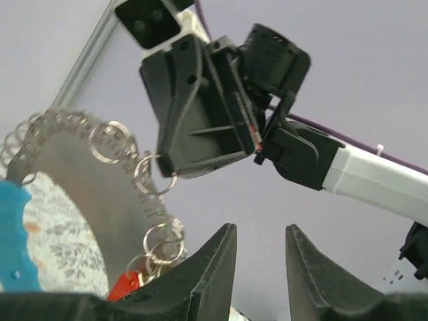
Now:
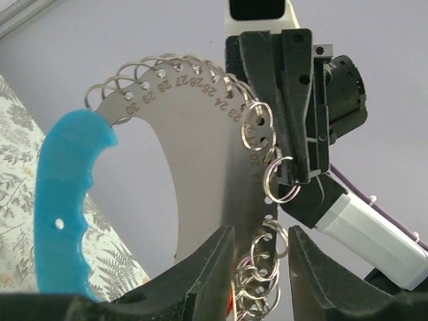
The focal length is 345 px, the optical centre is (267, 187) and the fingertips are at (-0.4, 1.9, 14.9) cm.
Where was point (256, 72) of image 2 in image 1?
[157, 89]
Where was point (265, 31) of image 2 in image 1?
[159, 51]
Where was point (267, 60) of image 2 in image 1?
[164, 75]
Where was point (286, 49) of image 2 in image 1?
[176, 59]
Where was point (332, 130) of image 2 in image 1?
[287, 90]
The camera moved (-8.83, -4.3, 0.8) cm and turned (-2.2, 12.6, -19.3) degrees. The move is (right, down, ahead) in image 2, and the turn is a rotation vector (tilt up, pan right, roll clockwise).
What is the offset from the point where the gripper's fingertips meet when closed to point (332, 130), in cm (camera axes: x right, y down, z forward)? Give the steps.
Match in image 1: (287, 90)
Lens distortion: small
With the camera's turn undone = (287, 90) rotated by (2.2, -12.6, 19.3) degrees = (246, 75)
Parallax in x = 246 - 332 = -86 px
Pixels from centre = 246 - 267 = -21 px
Depth = (focal length * move right - pixels from centre * move ahead) / parallax = (345 * (-8.83) - (-21) * 0.8) / (-86) = (-3046.35 - (-16.8)) / (-86) = -3029.55 / (-86) = 35.2 cm
Right of the camera = (x - centre x) * depth / focal length = (332 - 267) * 35.2 / 345 = 6.6 cm
Down from the camera = (y - centre y) * depth / focal length = (130 - 187) * 35.2 / 345 = -5.8 cm
From the fingertips = (right, down, depth) - fingertips = (6.6, -5.8, 35.2) - (-0.4, 1.9, 14.9) = (7.0, -7.7, 20.3) cm
Would closing now pinch that exact spot? no
